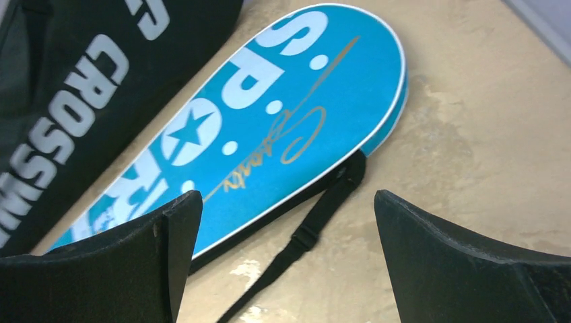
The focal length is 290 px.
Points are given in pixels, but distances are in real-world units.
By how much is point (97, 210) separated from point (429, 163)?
0.392 meters

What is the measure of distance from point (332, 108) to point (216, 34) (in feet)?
0.837

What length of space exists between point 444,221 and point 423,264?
1.7 cm

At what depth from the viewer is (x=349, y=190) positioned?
27.9 cm

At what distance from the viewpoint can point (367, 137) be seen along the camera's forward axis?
272mm

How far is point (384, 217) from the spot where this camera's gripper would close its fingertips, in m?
0.048

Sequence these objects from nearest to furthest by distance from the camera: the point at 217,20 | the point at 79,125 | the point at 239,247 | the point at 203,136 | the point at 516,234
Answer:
the point at 516,234
the point at 239,247
the point at 203,136
the point at 79,125
the point at 217,20

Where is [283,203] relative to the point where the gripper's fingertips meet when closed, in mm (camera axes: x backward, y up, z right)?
(-131, -20, -6)

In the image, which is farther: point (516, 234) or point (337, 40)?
point (337, 40)

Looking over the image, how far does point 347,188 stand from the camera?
0.912 feet

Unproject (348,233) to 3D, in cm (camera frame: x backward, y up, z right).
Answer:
(-27.4, -6.3, 5.4)

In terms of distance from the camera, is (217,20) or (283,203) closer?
(283,203)

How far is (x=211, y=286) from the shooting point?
30.3cm

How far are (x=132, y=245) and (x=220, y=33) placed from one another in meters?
0.428

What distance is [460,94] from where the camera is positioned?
0.286 m

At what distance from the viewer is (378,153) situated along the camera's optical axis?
0.963ft

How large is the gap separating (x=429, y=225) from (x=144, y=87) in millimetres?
423

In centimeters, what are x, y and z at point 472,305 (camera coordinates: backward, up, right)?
(-7.0, -3.4, 4.4)

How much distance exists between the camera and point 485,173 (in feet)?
0.821

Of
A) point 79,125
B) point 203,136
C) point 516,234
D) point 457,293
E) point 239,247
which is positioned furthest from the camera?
point 79,125

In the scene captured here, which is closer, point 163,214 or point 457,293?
point 457,293

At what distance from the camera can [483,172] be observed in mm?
251

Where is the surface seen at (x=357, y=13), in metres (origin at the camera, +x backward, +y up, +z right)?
(-0.333, 0.175, 0.076)

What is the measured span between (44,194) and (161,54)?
25.0 cm

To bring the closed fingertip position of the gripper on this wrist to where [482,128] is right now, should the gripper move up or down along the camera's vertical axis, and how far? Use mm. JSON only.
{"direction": "up", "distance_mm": 50}

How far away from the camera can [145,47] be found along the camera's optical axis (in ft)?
1.276

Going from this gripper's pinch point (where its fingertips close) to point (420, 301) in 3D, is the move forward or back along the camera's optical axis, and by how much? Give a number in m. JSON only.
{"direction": "back", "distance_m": 0.052}
